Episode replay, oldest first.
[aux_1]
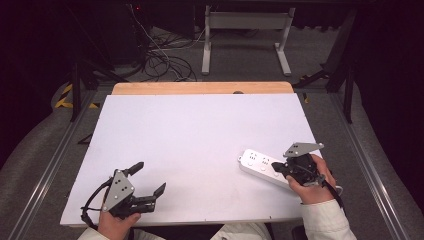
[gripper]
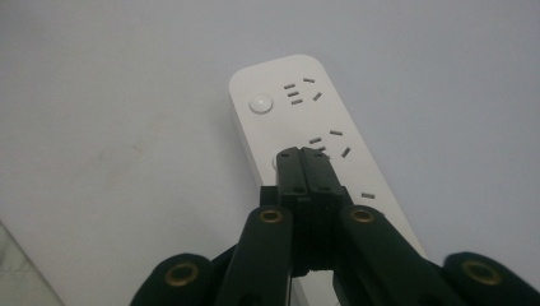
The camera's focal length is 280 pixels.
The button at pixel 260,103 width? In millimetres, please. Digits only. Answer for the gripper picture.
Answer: 14
